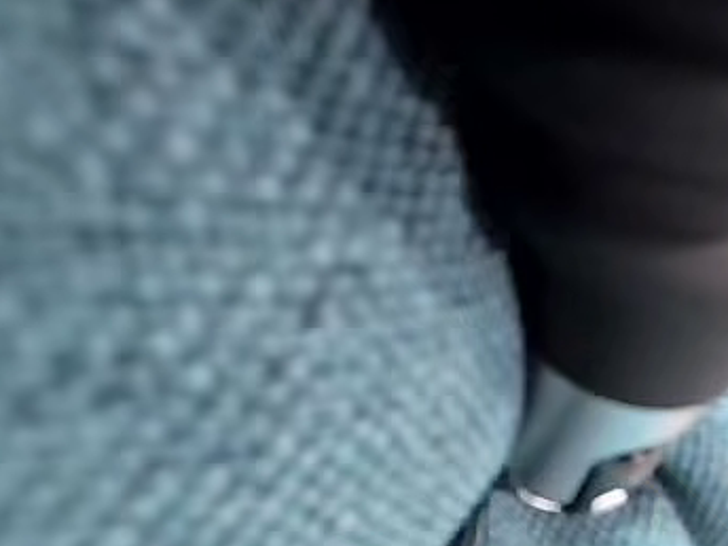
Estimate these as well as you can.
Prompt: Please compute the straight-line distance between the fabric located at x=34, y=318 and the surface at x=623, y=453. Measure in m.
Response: Roughly 0.06 meters in a straight line.

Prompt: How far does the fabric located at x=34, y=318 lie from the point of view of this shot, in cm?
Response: Around 5 centimeters.

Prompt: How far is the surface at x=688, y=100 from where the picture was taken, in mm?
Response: The depth is 51 millimeters.

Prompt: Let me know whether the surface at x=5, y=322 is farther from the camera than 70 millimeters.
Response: No

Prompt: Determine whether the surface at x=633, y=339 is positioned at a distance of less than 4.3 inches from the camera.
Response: Yes

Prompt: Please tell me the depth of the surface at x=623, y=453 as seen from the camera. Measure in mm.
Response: 74 millimeters from the camera.

